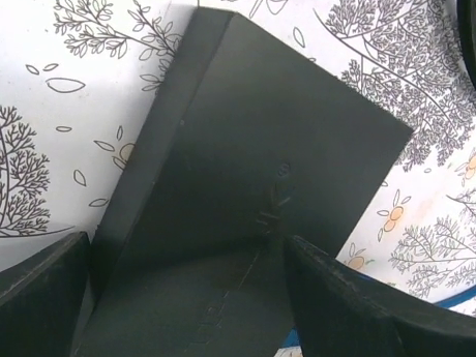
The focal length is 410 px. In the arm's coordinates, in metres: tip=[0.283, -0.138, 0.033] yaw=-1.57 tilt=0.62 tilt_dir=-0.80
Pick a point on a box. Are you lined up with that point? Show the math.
Box: at (248, 192)
Spot straight below the gripper: (184, 244)
Error right in the picture ≈ 0.020 m
Error up in the picture ≈ 0.021 m
Picture right, in the arm's axes = (cos(yaw), sin(yaw)) = (cos(-1.57), sin(-1.57)) = (0.001, -1.000)
Picture up, in the arm's axes = (-sin(yaw), cos(yaw)) = (1.000, 0.001)
Move = error right × picture right + error up × picture up = 0.020 × (0.001, -1.000) + 0.021 × (1.000, 0.001) = (0.021, -0.020) m
Target = tip + move = (0.283, -0.138) + (0.021, -0.020) = (0.304, -0.158) m
Distance to move = √(0.021² + (-0.020)²) = 0.029 m
Lined up (within 0.02 m)? 0.029 ≥ 0.02, so no
